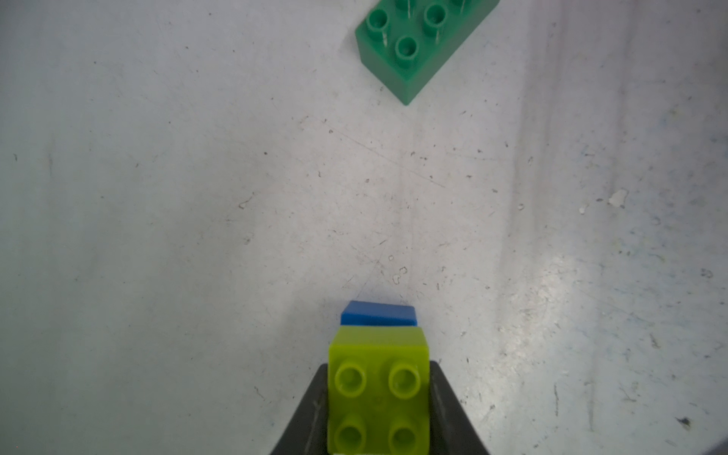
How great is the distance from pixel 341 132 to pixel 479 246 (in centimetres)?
7.8

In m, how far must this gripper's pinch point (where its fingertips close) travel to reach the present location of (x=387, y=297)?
0.029

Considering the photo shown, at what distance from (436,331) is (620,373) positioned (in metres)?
0.080

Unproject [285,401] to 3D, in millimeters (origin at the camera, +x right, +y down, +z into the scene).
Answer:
(-42, 74, 117)

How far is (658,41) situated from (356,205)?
146 mm

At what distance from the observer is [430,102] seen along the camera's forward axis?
4.48 inches

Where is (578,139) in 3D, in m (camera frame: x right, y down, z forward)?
(0.087, -0.036, 0.111)

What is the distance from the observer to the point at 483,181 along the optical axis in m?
0.113

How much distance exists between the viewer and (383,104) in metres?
0.115

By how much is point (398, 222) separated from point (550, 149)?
0.072 meters

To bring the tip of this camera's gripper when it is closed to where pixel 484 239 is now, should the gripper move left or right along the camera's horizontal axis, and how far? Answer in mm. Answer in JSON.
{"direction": "right", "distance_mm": 47}

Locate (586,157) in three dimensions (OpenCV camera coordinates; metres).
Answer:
(0.091, -0.029, 0.111)

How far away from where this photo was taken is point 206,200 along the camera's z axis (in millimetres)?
120

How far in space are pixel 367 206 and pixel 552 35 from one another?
0.107m

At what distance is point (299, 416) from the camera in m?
0.069

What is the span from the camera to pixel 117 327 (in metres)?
0.122

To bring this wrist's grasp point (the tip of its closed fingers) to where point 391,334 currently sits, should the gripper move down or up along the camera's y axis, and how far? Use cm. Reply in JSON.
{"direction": "up", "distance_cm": 1.9}

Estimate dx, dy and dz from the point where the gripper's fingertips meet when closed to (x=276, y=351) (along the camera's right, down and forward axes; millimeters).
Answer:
(-46, 2, 22)

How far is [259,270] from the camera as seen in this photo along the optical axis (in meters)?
0.118

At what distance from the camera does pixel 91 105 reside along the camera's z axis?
0.123 metres

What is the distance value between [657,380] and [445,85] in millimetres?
150

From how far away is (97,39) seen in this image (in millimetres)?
123
